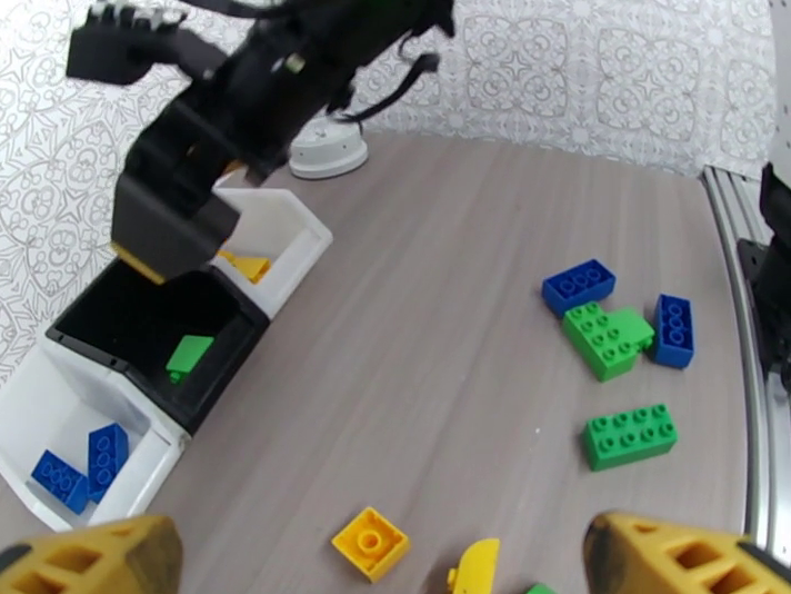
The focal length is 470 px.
left or right: the black container at column 127, row 323 position relative to gripper in the image?
Answer:
Left
left or right: gripper position relative to the green brick at column 636, row 435 in the image?
Answer:
Left
On the screen, which way vertically is the black container at column 127, row 323 from the green brick at column 636, row 435? Up or down?
Answer:
Up
